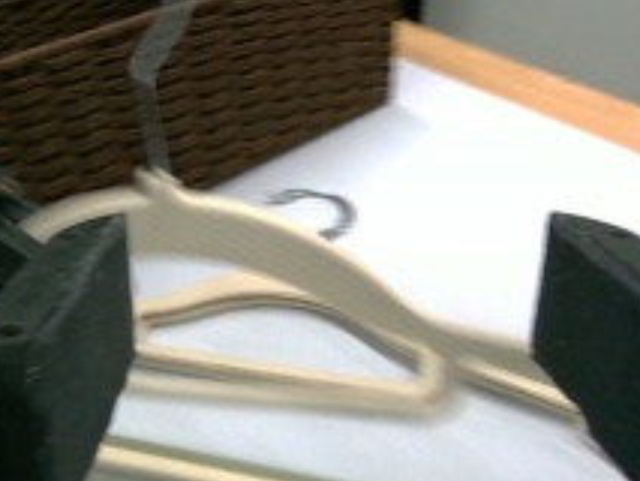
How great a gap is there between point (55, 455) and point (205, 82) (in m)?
0.328

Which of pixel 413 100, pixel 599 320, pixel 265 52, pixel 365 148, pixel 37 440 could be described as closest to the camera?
pixel 37 440

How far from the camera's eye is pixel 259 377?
308 mm

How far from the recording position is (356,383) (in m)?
0.303

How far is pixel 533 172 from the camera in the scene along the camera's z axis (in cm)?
42.6

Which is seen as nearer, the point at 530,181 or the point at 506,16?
the point at 530,181

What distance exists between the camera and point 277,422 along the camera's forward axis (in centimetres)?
28.9

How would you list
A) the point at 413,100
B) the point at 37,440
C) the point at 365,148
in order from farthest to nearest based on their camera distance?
the point at 413,100 > the point at 365,148 > the point at 37,440

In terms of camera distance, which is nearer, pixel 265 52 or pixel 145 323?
pixel 145 323

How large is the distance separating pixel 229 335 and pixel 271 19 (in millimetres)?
191

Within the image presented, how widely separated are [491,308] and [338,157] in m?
0.161

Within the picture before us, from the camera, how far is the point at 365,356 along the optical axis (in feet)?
1.037

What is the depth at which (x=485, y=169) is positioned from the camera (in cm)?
43.2

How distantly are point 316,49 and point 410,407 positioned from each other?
0.788 feet

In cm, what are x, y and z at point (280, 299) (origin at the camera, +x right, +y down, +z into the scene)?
(-2.1, 3.0, 34.2)

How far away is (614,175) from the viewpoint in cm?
42.1

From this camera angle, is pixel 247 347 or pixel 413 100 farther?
pixel 413 100

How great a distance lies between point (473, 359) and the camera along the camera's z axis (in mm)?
301

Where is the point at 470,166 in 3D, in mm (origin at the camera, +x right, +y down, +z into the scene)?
(98, -49, 434)

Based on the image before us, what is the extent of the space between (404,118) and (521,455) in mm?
276

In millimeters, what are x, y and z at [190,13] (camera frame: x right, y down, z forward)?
(-71, -124, 349)

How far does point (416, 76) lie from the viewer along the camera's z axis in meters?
0.534

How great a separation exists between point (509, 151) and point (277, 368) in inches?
9.12
